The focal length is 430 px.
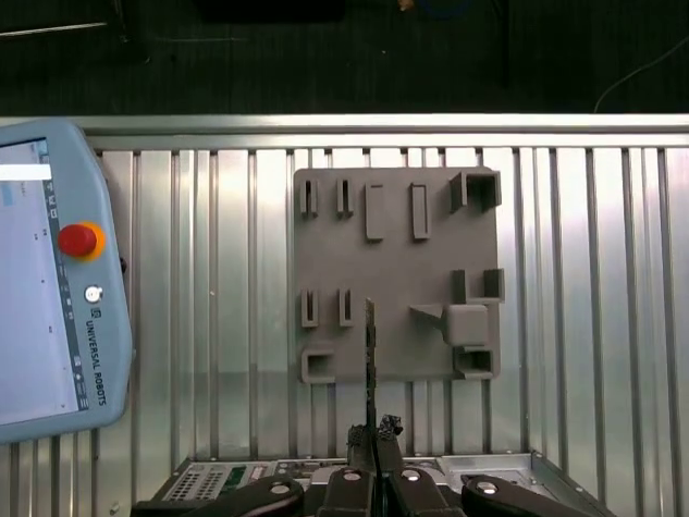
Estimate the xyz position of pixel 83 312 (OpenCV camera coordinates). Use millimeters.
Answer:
(-242, 50, 395)

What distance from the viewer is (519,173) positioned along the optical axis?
0.456 m

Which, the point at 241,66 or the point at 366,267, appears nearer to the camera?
the point at 366,267

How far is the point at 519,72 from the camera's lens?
1297mm

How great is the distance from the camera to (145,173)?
0.442 m

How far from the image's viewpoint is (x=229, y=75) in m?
1.261

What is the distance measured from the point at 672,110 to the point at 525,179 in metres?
1.240

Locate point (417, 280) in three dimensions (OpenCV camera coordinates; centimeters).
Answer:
(7.4, 2.2, 43.8)

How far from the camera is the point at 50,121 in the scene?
1.321ft

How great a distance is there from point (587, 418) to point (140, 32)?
144.2cm

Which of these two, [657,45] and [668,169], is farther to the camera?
[657,45]

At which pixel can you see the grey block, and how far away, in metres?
[394,275], 0.438 metres

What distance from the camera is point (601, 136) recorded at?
459mm

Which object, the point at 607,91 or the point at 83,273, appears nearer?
the point at 83,273

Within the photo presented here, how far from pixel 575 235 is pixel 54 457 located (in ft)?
1.903

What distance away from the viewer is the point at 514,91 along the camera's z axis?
1291 mm

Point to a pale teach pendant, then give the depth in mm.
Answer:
(51, 281), 400 mm

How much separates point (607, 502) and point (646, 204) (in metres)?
0.314

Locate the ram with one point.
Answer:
(369, 362)

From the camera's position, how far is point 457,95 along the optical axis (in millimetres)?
1281
